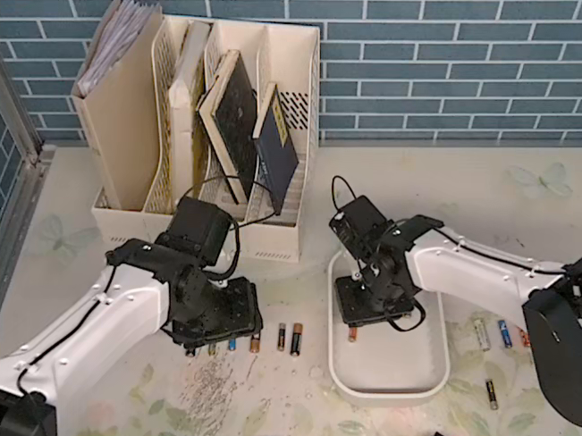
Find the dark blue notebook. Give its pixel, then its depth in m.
(279, 163), 1.118 m
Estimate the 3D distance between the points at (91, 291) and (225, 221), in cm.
20.0
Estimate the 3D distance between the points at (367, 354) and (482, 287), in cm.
36.1
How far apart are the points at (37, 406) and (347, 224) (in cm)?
46.5
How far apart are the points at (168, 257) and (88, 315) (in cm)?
11.5
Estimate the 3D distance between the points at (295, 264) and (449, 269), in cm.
41.6
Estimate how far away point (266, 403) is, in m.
0.915
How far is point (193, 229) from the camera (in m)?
0.709
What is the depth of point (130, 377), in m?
0.941
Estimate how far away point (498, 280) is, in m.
0.627
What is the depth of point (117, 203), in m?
1.013
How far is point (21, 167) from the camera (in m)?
1.259
